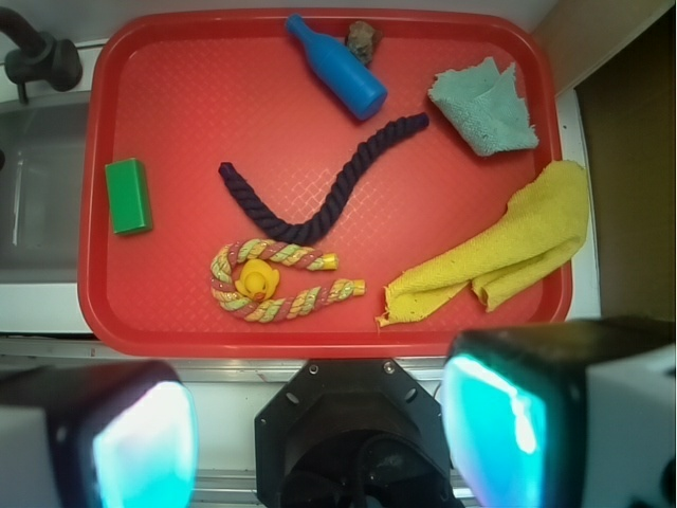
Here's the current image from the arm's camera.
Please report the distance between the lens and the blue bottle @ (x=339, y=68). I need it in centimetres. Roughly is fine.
28 cm or so.
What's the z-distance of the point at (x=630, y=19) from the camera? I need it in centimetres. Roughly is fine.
Roughly 21 cm from the viewpoint.
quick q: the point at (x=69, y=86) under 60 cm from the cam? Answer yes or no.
Yes.
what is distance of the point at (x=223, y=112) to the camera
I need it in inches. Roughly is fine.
It's roughly 12 in from the lens.
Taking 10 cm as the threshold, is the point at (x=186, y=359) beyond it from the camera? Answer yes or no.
Yes.
